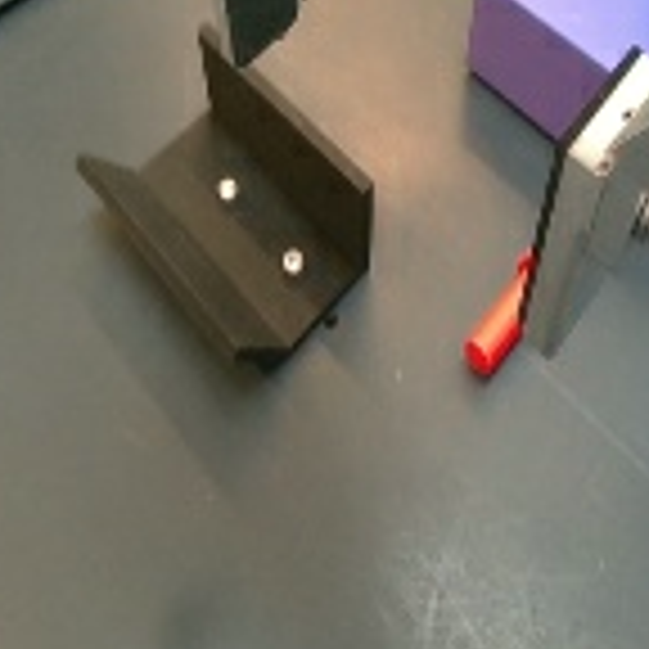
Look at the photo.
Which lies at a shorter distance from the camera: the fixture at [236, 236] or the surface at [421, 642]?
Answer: The surface at [421, 642], I think.
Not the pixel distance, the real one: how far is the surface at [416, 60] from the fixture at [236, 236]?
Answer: I get 14.4 cm.
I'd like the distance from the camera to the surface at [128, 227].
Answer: That's 32.9 cm.
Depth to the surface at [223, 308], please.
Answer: Approximately 31.9 cm.
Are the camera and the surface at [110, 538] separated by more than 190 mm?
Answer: Yes.
